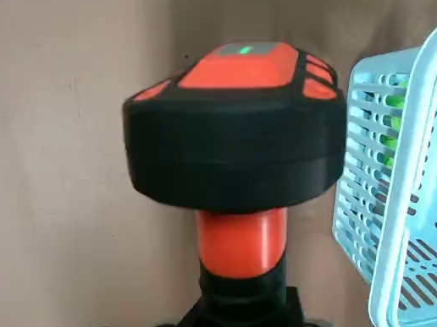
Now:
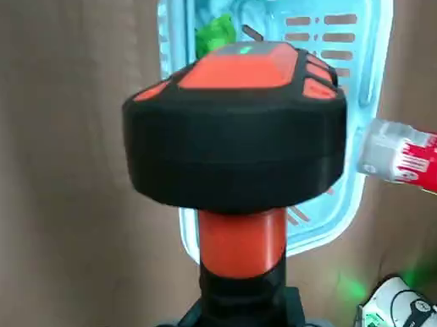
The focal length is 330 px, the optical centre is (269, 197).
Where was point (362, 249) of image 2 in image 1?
out of view
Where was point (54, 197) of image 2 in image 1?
hidden
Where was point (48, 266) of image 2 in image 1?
hidden
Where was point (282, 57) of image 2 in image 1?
moved
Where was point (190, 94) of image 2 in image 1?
on the gripper
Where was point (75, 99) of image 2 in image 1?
hidden
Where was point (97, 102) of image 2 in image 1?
hidden
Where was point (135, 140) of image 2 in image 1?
on the gripper
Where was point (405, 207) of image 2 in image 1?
out of view
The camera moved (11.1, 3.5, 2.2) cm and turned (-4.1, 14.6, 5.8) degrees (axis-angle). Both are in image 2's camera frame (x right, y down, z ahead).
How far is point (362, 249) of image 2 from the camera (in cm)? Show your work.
In image 1: out of view, so can't triangulate
Estimated depth: about 80.6 cm
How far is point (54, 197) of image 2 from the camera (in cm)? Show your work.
In image 1: hidden, so can't triangulate
Estimated depth: about 40.4 cm
